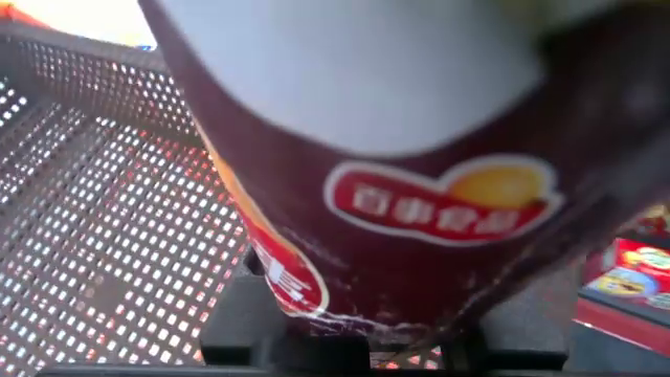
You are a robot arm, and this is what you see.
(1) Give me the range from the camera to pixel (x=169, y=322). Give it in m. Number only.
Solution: 0.26
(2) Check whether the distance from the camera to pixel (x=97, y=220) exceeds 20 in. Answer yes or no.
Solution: no
